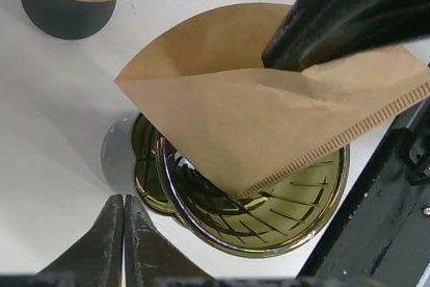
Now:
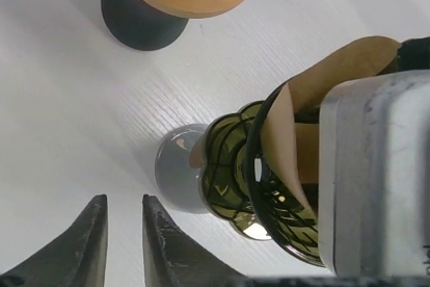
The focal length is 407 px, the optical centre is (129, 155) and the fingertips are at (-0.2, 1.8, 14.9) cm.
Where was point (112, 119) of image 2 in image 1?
[49, 117]
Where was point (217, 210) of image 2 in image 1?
[155, 205]
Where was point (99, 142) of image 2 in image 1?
[38, 144]
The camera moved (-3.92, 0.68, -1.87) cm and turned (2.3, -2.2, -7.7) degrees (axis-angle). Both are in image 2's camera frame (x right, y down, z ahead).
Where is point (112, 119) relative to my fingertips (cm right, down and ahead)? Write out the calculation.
Match in image 1: (49, 117)
Lens distortion: small
Without the rotation = (49, 117) rotated by (-2.3, 2.2, 7.7) degrees = (70, 124)
Disparity in x = 70 - 112 = -42 px
Pixels from centre = 70 - 129 = -59 px
Depth = (focal length * move right - pixels from centre * move ahead) / disparity = (407 * (-3.92) - (-59) * (-1.87)) / (-42) = (-1595.44 - 110.33) / (-42) = -1705.77 / (-42) = 40.6 cm
Right of the camera = (x - centre x) * depth / focal length = (112 - 129) * 40.6 / 407 = -1.7 cm
Down from the camera = (y - centre y) * depth / focal length = (119 - 155) * 40.6 / 407 = -3.6 cm
From the fingertips = (right, down, depth) - fingertips = (-1.7, -3.6, 40.6) - (-0.2, 1.8, 14.9) = (-1.5, -5.4, 25.7) cm
Is that point where the fingertips would close? no
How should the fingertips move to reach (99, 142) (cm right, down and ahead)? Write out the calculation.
Match in image 1: (38, 144)
Lens distortion: small
Without the rotation = (38, 144) rotated by (-2.3, 2.2, 7.7) degrees = (55, 149)
Disparity in x = 55 - 99 = -44 px
Pixels from centre = 55 - 129 = -74 px
Depth = (focal length * move right - pixels from centre * move ahead) / disparity = (407 * (-3.92) - (-74) * (-1.87)) / (-44) = (-1595.44 - 138.38) / (-44) = -1733.82 / (-44) = 39.4 cm
Right of the camera = (x - centre x) * depth / focal length = (99 - 129) * 39.4 / 407 = -2.9 cm
Down from the camera = (y - centre y) * depth / focal length = (142 - 155) * 39.4 / 407 = -1.3 cm
From the fingertips = (right, down, depth) - fingertips = (-2.9, -1.3, 39.4) - (-0.2, 1.8, 14.9) = (-2.7, -3.1, 24.5) cm
Is that point where the fingertips would close? no
